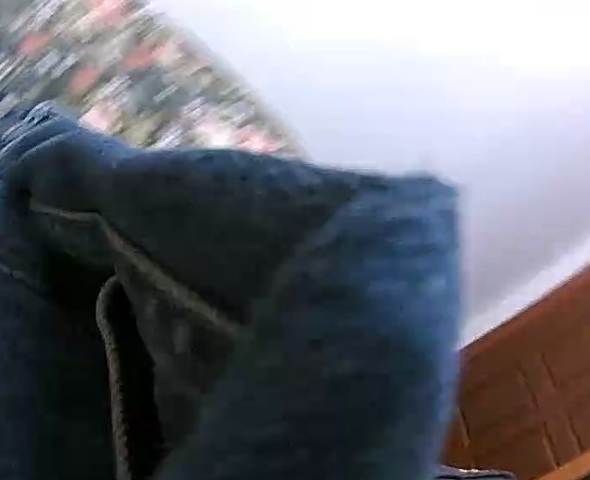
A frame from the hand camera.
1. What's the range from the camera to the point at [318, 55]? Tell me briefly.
Looks like 1.40 m.
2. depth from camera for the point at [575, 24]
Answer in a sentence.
It's about 1.41 m away.
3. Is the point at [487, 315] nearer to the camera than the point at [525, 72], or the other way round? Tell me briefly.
The point at [525, 72], I think.
